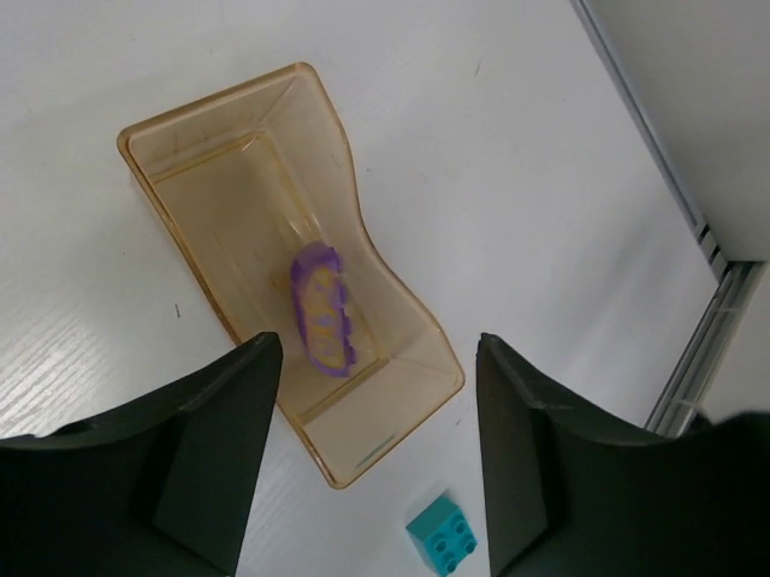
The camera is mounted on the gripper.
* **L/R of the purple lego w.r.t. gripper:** Left
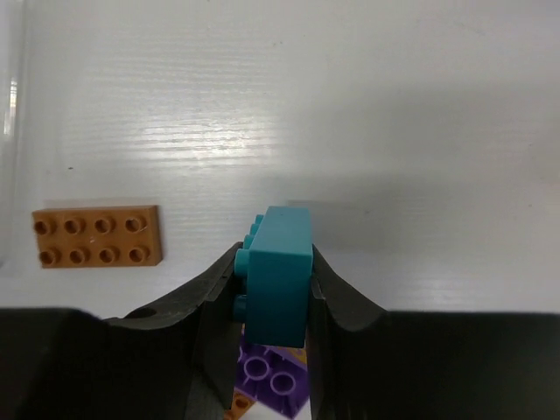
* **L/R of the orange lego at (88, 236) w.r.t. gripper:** Left
